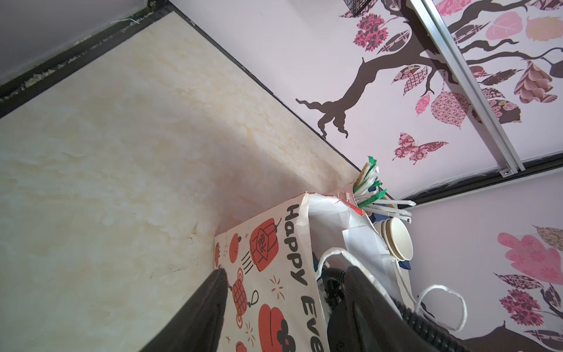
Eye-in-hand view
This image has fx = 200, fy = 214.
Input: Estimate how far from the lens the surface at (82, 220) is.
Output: In camera coordinates, the surface at (82, 220) has a depth of 10.7 inches.
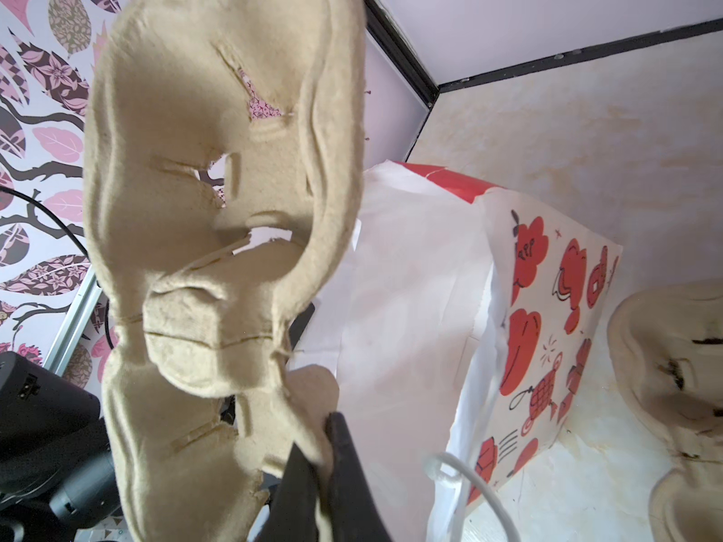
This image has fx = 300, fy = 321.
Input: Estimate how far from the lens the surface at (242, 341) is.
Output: In camera coordinates, the surface at (242, 341) has a depth of 3.3 inches.
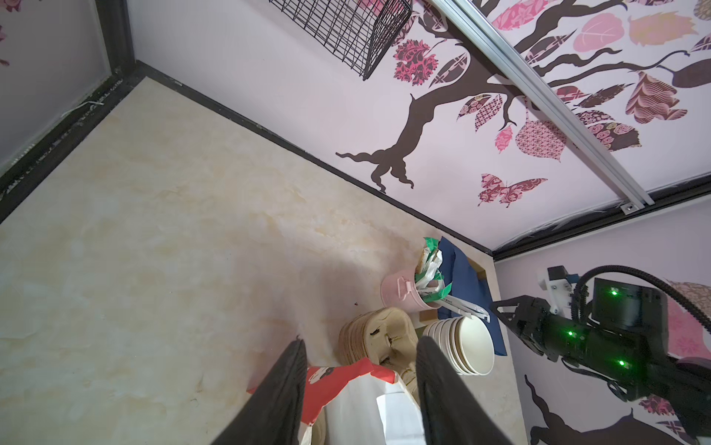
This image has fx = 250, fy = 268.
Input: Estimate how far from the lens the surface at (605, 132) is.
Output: In camera coordinates, the surface at (605, 132) has a depth of 21.5 inches.
